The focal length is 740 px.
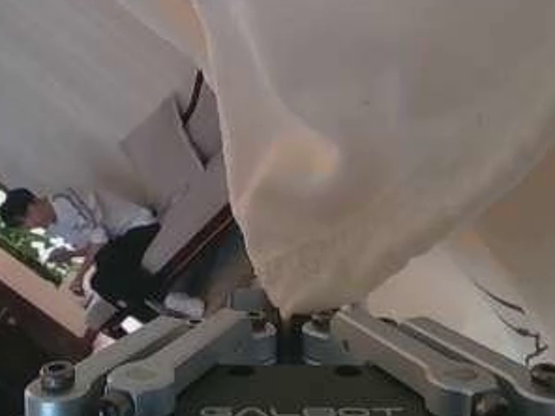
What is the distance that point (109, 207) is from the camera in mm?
3832

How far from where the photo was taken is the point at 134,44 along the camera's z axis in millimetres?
4012

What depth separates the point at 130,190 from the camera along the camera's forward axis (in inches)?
177.59

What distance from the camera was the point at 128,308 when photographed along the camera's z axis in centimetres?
377.9

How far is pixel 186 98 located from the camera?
4.125 meters

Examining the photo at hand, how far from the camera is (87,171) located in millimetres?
4512
